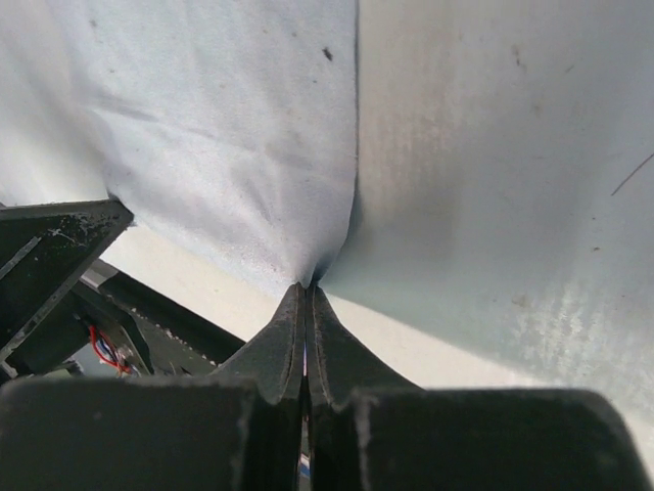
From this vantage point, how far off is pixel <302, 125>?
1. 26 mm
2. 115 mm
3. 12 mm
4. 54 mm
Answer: 2.
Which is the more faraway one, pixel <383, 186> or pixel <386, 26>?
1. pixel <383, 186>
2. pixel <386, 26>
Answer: 1.
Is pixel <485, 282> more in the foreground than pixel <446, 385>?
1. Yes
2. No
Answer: 1.
